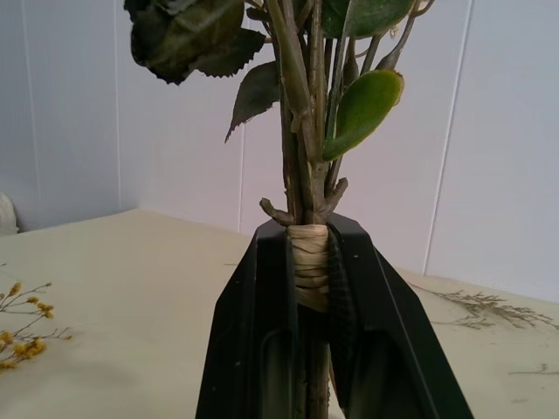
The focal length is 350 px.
the raffia wrap at x=309, y=261 distance to camera ... 0.08m
true distance pixel x=352, y=233 to pixel x=65, y=321 ... 0.45m
distance between pixel x=493, y=47 and the raffia wrap at x=309, y=261 ... 0.61m
measured depth of pixel x=479, y=317 ... 0.48m
